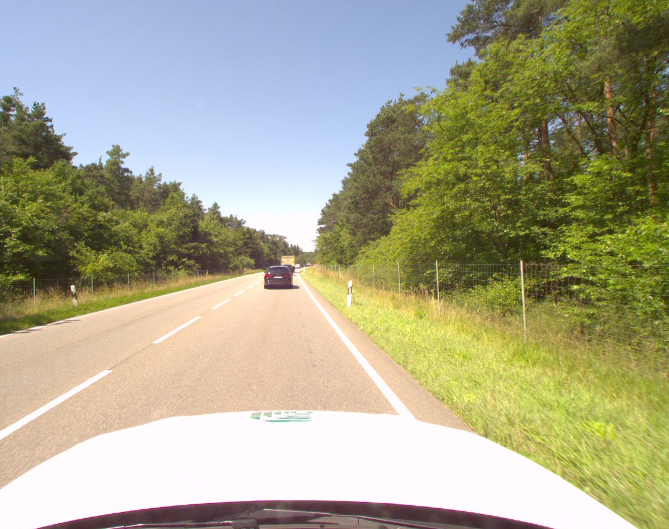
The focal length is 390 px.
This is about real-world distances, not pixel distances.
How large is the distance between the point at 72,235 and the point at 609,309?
99.4 ft

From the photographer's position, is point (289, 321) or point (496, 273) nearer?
point (289, 321)

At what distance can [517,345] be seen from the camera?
22.9 ft

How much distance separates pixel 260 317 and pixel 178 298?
27.6ft

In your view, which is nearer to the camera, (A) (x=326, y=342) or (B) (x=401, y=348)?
(B) (x=401, y=348)

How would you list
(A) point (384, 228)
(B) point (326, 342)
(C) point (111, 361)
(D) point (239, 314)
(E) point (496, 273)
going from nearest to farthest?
1. (C) point (111, 361)
2. (B) point (326, 342)
3. (D) point (239, 314)
4. (E) point (496, 273)
5. (A) point (384, 228)

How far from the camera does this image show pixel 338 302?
14.3 meters

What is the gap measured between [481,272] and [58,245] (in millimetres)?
26406

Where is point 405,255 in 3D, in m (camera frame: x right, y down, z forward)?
(3.98, -0.53, 23.96)

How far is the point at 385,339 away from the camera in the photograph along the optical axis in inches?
298

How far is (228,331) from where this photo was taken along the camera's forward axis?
877 cm

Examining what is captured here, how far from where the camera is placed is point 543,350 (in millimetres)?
6631

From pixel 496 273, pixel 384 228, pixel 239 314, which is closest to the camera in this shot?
pixel 239 314

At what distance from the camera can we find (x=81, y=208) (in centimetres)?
3238

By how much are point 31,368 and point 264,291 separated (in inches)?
695

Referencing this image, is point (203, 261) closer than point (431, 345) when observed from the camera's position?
No

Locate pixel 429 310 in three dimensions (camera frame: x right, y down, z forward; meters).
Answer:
(2.48, 1.25, 11.14)

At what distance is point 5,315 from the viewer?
1093 centimetres

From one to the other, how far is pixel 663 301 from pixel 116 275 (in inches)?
1070

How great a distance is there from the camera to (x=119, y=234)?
36398 millimetres

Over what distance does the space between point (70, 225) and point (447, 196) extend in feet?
90.4

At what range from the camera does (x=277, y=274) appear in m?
23.3

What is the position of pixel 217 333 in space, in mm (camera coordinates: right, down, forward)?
(-2661, 1538, 8427)
